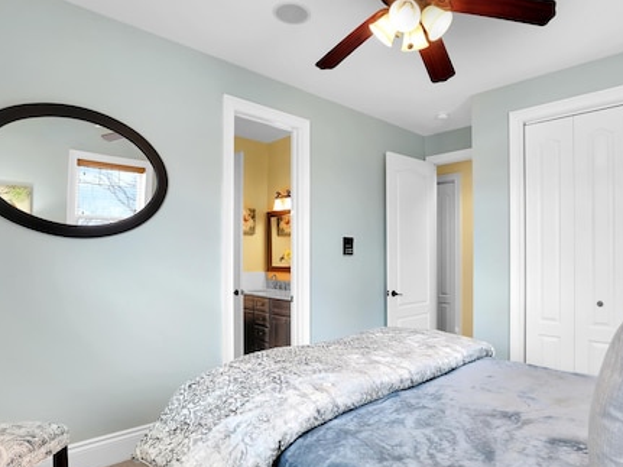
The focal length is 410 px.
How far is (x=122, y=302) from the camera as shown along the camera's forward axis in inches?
102

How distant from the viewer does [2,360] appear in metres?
2.23

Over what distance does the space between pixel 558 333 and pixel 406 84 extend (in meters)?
2.25

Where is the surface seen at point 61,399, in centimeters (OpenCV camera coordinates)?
(-133, 91, 237)

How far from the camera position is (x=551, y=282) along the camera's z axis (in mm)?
2886

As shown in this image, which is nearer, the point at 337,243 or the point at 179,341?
the point at 179,341

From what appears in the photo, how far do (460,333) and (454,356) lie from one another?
3.49 metres

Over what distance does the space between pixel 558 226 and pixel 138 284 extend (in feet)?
9.58

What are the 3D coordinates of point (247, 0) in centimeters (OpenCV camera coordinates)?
(-32, -126, 241)

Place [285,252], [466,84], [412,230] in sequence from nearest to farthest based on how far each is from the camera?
[466,84], [412,230], [285,252]

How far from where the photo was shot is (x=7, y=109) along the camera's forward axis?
7.60 feet

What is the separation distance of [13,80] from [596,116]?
3530mm

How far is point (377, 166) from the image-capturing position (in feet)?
13.4

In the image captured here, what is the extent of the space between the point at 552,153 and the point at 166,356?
121 inches

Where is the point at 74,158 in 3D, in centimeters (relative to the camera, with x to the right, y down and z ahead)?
(-128, -40, 250)

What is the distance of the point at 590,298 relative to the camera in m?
2.69

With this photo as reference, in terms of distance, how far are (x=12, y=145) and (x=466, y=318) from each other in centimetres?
456

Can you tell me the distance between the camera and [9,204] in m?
2.29

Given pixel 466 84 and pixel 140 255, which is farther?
pixel 466 84

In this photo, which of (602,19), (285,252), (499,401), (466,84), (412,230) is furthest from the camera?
(285,252)

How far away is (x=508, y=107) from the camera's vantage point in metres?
3.21

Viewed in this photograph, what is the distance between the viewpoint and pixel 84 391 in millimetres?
2440

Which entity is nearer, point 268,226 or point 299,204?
point 299,204
